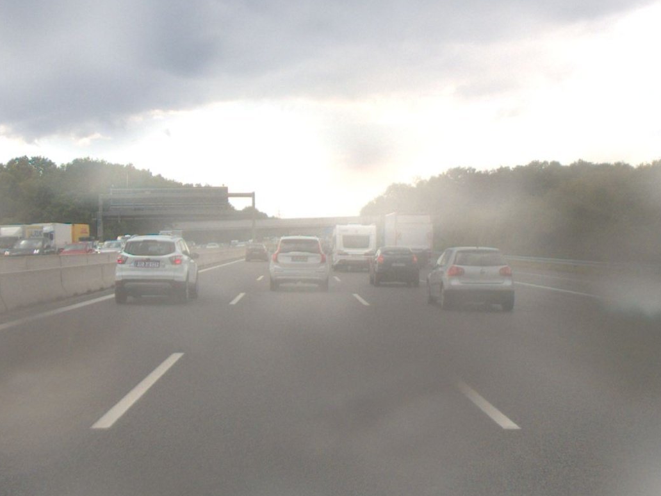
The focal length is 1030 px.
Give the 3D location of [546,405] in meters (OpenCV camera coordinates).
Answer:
(2.10, 1.45, 10.08)

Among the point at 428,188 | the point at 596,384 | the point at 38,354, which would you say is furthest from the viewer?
the point at 428,188

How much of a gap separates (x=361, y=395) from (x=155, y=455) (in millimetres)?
3531

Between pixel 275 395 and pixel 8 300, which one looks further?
pixel 8 300

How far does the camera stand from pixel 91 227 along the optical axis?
2367 cm

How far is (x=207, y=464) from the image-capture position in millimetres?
7217

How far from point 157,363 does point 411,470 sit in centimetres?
706

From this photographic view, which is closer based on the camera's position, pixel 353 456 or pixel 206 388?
pixel 353 456

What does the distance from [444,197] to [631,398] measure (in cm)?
5656

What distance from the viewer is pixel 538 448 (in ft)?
25.9

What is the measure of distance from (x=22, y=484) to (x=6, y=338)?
10.2 meters

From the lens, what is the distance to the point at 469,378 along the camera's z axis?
12.0 metres

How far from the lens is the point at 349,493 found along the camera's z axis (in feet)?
20.9

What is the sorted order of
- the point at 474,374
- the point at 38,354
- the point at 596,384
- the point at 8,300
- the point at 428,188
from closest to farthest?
the point at 596,384 → the point at 474,374 → the point at 38,354 → the point at 8,300 → the point at 428,188

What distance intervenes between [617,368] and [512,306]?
1077 cm

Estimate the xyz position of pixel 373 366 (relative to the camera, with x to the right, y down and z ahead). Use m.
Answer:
(0.54, 1.42, 13.13)

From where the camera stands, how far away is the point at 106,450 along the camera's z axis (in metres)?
7.82

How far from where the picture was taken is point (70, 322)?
65.0 feet

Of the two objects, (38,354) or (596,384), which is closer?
(596,384)

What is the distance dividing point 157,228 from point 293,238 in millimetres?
8675

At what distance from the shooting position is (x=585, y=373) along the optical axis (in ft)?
41.8

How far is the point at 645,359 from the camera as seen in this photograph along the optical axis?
14331 mm

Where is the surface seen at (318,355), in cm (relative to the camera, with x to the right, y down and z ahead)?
(-16, 144, 1444)
